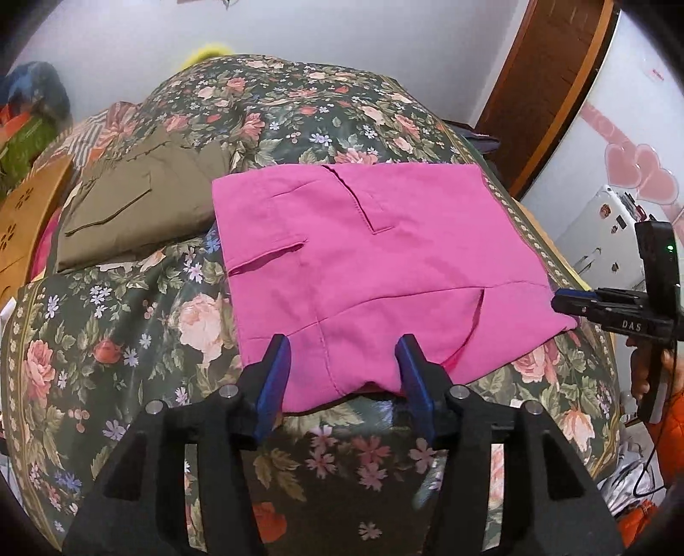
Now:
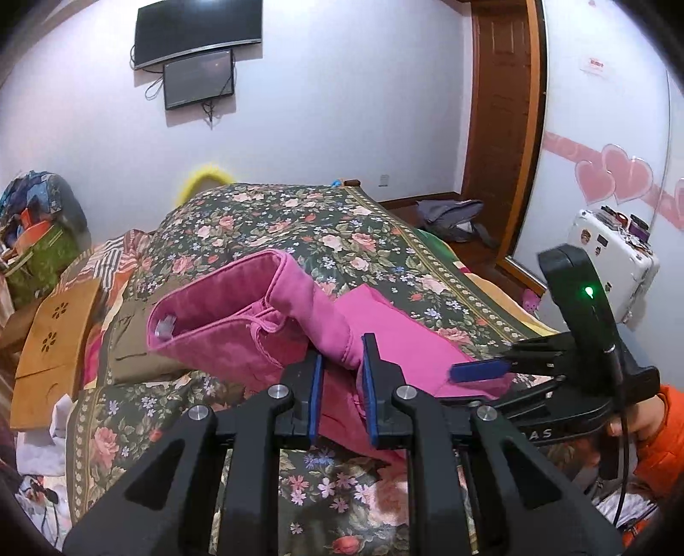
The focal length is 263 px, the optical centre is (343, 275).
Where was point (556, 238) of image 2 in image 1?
[568, 202]
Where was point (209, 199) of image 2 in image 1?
[217, 62]
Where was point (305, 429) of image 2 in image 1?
on the gripper
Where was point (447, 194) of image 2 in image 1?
[460, 125]
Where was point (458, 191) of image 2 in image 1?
[473, 126]
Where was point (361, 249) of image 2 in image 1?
[404, 131]
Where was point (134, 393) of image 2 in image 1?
[81, 282]
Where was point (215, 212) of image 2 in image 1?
[223, 74]
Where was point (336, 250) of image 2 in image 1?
[378, 123]
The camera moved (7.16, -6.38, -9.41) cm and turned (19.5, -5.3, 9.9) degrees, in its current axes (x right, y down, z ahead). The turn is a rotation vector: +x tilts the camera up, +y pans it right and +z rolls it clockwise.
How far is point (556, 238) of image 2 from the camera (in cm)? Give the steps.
In image 1: (568, 202)
Lens distortion: too large to triangulate
Estimated depth ≈ 100.3 cm
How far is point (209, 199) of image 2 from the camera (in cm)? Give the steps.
In image 1: (217, 62)
Lens distortion: too large to triangulate
Estimated depth ≈ 71.2 cm
